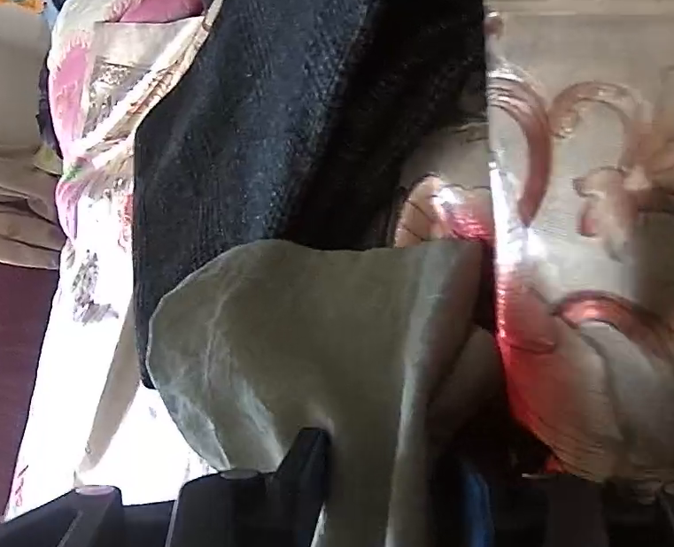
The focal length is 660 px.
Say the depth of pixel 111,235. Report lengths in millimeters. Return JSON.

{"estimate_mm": 724}

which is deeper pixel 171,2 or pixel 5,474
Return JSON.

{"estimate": "pixel 5,474"}

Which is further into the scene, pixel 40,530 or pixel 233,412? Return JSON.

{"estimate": "pixel 233,412"}

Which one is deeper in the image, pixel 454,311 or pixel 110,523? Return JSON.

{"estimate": "pixel 454,311"}

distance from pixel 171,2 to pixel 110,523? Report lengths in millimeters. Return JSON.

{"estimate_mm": 589}

